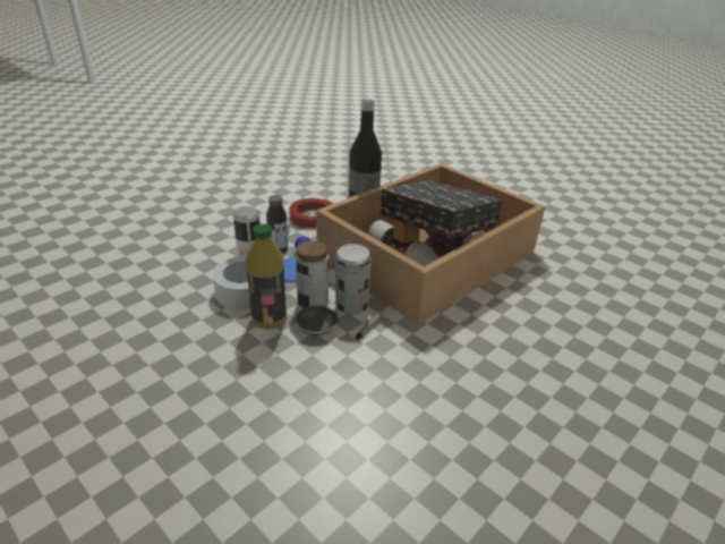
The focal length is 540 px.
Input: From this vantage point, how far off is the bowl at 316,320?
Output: The depth is 100.4 centimeters.
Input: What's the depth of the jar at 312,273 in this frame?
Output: Maybe 98.0 centimeters.
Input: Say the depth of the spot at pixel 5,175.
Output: Looks like 147.1 centimeters.
